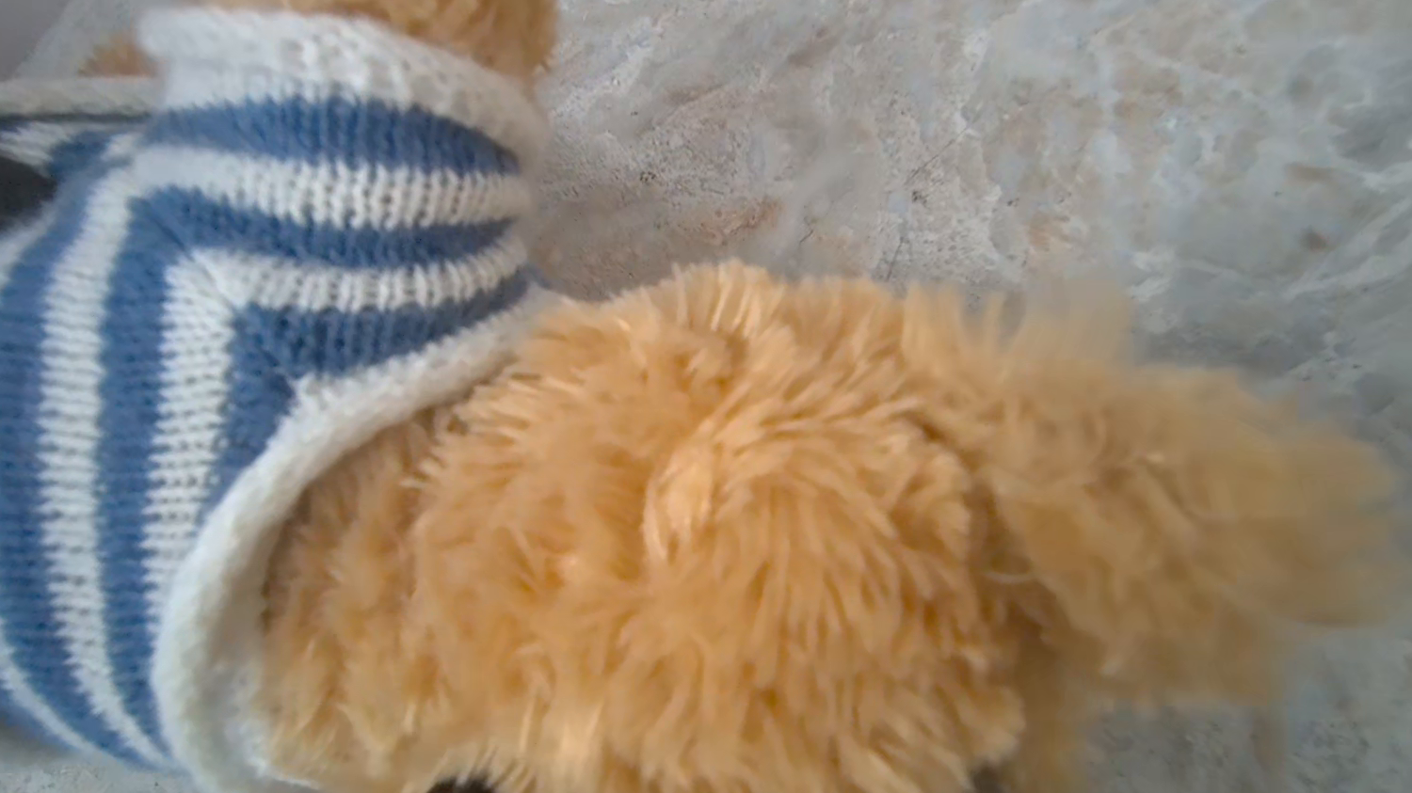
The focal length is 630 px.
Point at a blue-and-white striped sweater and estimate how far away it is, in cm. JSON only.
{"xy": [264, 281], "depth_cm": 7.6}
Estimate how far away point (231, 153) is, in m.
0.08
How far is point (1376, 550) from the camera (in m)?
0.12
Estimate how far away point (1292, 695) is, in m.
0.12
